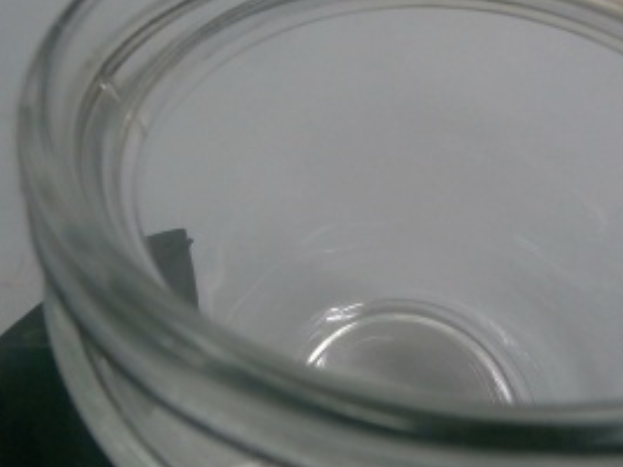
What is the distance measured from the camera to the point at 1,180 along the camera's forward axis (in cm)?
23.5

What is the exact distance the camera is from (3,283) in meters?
0.20

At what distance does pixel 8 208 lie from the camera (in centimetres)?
22.4

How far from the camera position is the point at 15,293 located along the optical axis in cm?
19.9

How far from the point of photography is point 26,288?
199 millimetres

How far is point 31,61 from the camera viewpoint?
0.28m

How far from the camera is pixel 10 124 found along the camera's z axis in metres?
0.26

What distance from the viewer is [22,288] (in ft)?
0.65
